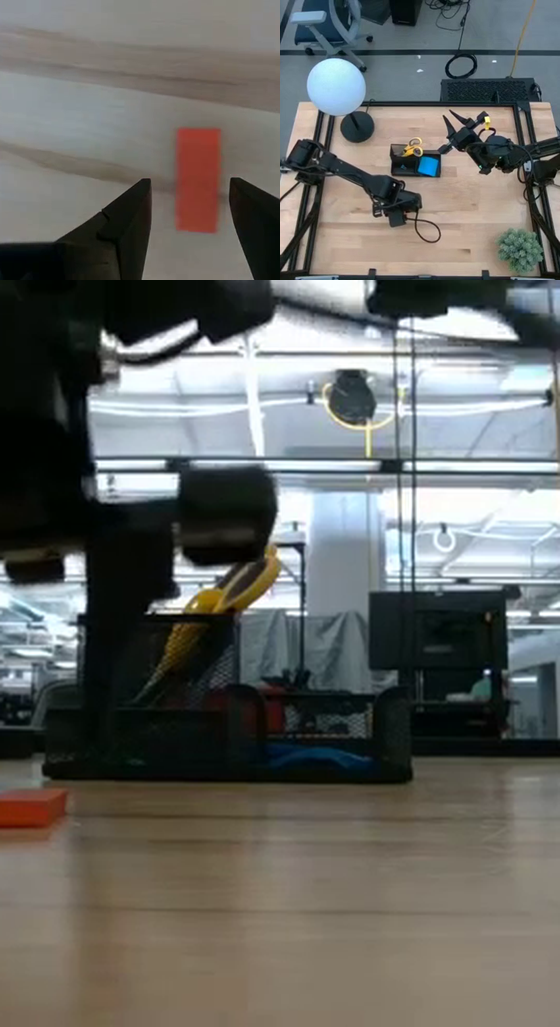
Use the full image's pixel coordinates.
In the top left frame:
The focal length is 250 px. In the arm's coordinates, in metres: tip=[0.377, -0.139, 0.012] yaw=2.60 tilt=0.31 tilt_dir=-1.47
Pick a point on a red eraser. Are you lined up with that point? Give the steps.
Red eraser: pixel (198, 179)
Where the gripper would land: (192, 177)
Gap right in the image ≈ 0.003 m
Gap up in the image ≈ -0.002 m
Image right, in the arm's axes = (cos(yaw), sin(yaw)) = (cos(2.60), sin(2.60)) = (-0.857, 0.516)
Image up, in the arm's axes = (-sin(yaw), cos(yaw)) = (-0.516, -0.857)
Move = gap right × image right + gap up × image up = 0.003 × (-0.857, 0.516) + (-0.002) × (-0.516, -0.857) = (-0.002, 0.003) m
New position = tip + move = (0.377, -0.139) + (-0.002, 0.003) = (0.375, -0.136) m
Length of the move = √((-0.002)² + 0.003²) = 0.004 m
Lined up (within 0.02 m)? 0.004 < 0.02, so yes
